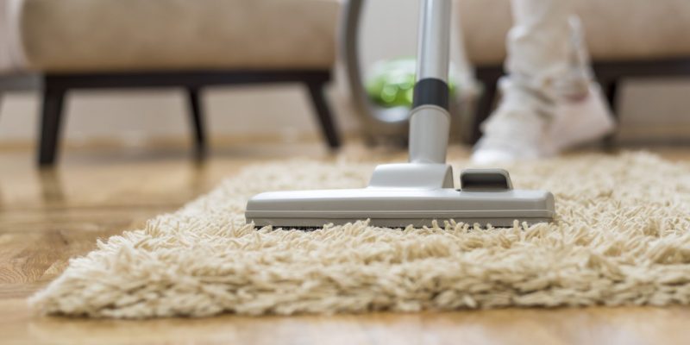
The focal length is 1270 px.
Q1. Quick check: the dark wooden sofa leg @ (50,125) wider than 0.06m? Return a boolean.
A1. false

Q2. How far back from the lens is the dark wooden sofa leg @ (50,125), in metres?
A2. 2.44m

